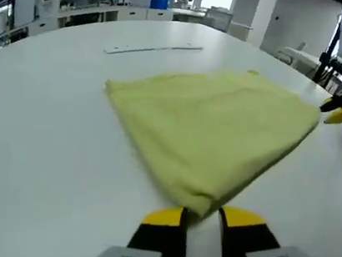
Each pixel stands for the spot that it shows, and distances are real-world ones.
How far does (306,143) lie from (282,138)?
5.5 cm

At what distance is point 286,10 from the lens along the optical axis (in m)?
3.269

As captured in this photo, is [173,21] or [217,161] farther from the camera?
[173,21]

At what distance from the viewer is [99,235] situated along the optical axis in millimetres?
108

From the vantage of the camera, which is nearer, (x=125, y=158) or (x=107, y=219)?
(x=107, y=219)

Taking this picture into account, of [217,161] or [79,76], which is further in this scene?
[79,76]

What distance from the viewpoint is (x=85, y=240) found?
10.2cm

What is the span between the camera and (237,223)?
8.4cm

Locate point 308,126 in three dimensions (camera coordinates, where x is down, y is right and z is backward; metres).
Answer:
(-0.007, 0.254, -0.257)

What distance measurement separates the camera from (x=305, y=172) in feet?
0.568

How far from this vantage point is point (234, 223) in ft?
0.281

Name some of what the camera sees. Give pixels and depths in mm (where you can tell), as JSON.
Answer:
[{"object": "big table", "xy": [27, 155]}, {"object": "thin white strip", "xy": [151, 47], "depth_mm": 448}, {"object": "yellow garment", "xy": [206, 126], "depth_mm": 211}]

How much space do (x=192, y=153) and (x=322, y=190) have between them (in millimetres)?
176

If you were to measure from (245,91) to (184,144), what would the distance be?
19.7cm

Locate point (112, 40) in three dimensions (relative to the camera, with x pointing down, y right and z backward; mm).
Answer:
(-275, -195, -488)

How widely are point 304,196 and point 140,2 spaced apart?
3.179 m

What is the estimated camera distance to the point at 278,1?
10.955 feet

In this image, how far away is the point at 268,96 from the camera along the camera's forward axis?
0.310 metres
